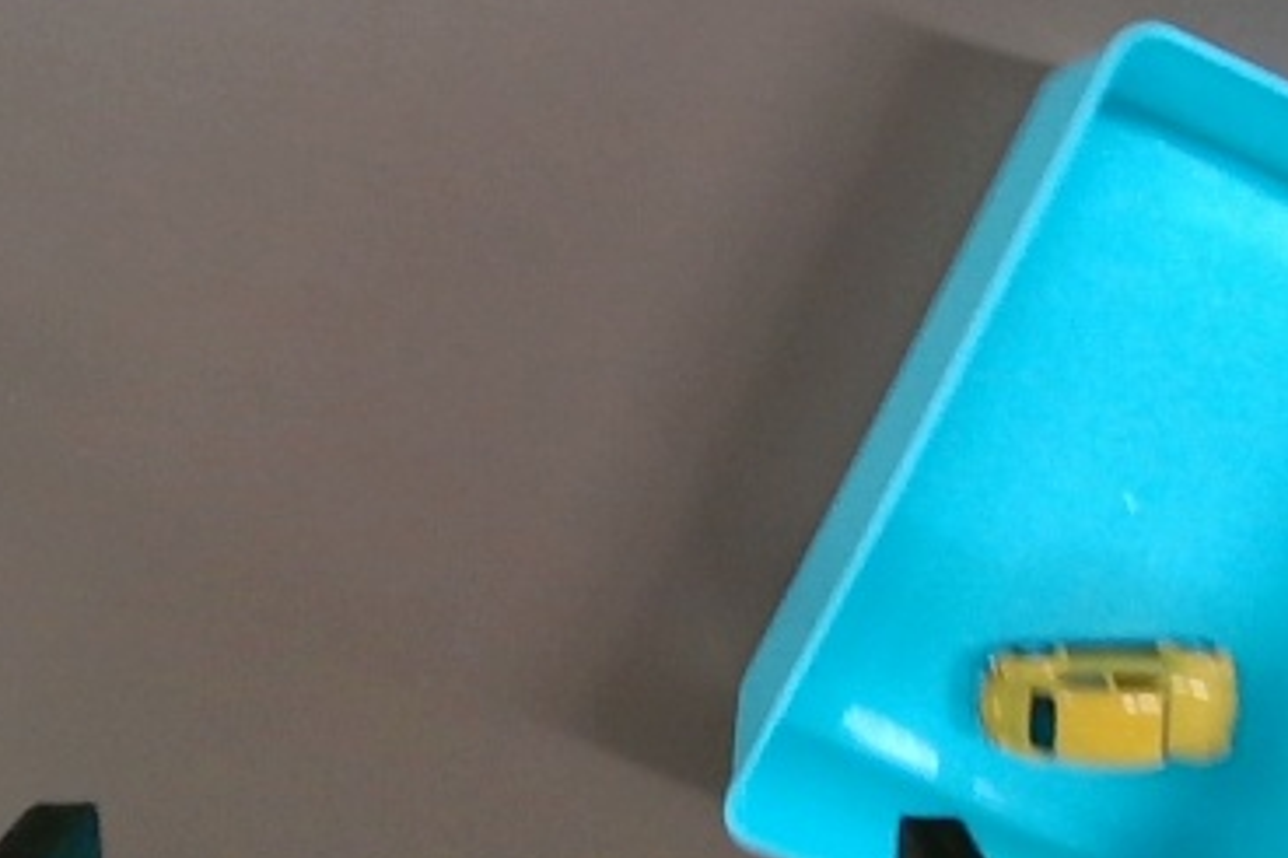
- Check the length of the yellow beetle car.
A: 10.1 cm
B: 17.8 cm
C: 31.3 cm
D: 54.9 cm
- A
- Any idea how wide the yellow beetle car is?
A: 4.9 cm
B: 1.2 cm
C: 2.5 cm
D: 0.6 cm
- A
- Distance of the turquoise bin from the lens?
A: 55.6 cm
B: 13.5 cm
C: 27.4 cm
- A
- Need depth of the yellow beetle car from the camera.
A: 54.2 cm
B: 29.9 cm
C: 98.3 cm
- A
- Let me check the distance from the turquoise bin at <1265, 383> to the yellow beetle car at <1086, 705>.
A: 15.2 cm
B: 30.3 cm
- A
